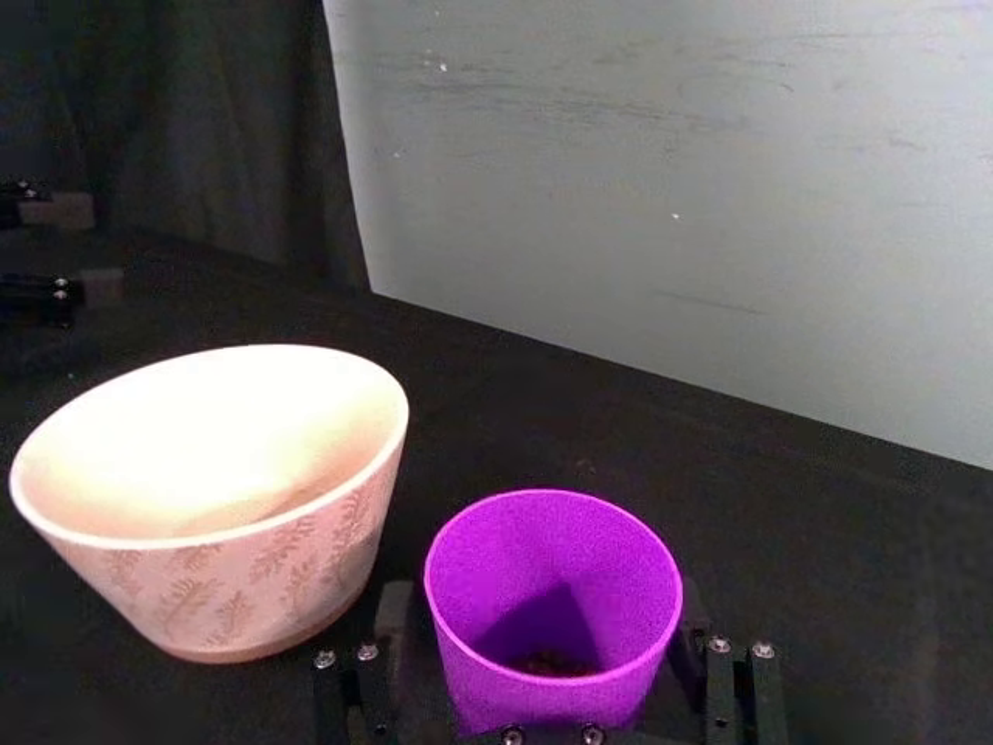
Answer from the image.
Prompt: How wide does the bowl measure? Reply in plain English.
Response: Around 5.1 inches across.

Prompt: In terms of distance to the camera, which is greater: the bowl or the cup? Reply in plain English.
Response: The bowl is further away.

Prompt: Taking depth into account, what's the distance between the bowl at (219,467) and the cup at (551,596)? Reply in plain English.
Response: 7.2 inches

